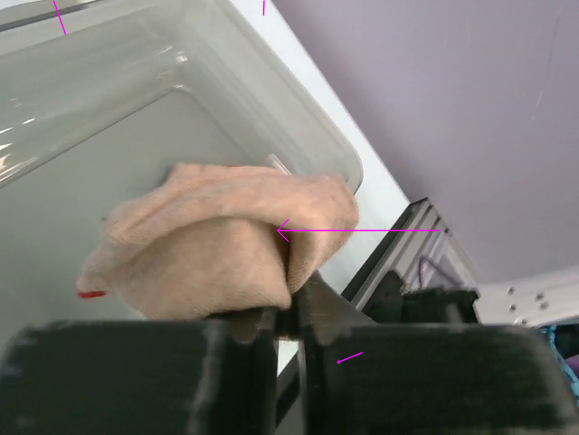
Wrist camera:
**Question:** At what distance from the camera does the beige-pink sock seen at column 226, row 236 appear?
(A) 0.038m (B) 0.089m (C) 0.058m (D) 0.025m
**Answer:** B

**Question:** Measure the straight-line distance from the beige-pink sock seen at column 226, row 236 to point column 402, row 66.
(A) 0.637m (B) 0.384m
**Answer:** A

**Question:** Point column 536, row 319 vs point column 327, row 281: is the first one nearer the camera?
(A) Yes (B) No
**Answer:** A

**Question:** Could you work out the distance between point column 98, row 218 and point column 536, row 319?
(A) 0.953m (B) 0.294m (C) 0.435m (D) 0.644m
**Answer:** C

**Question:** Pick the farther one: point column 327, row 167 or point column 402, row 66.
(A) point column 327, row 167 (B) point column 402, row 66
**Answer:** B

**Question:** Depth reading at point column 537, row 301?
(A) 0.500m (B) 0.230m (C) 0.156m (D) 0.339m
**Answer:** D

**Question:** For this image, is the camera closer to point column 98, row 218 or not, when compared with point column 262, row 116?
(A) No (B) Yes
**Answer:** B

